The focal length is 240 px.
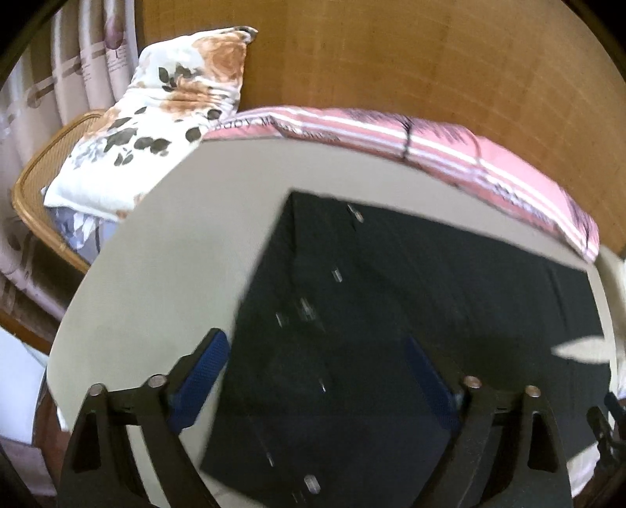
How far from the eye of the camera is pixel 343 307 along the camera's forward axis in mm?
230

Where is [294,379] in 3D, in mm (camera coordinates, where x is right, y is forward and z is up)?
(-17, 188, -99)

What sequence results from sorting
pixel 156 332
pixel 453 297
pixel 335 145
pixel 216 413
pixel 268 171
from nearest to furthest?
pixel 216 413, pixel 156 332, pixel 453 297, pixel 268 171, pixel 335 145

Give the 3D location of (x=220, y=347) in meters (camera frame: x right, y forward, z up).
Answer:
(-0.044, 0.102, -0.039)

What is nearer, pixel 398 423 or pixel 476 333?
pixel 398 423

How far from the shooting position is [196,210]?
31.4cm

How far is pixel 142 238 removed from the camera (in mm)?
279

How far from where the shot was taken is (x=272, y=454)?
14.9cm

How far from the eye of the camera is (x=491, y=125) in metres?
0.39

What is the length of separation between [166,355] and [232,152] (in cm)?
36.5

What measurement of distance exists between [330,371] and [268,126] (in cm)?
43.4

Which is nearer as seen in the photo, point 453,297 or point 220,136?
point 453,297

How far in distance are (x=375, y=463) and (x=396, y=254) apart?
0.759ft

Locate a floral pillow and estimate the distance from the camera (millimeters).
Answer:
(164, 113), 421 millimeters

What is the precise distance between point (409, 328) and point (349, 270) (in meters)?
0.09

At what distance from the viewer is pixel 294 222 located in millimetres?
281

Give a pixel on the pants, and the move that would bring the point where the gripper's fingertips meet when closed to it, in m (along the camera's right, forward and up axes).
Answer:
(391, 313), offset (0.078, 0.097, -0.015)

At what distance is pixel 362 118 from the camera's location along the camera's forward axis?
1.246ft

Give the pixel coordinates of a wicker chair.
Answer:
(27, 184)

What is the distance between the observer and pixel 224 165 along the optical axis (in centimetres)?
37.8
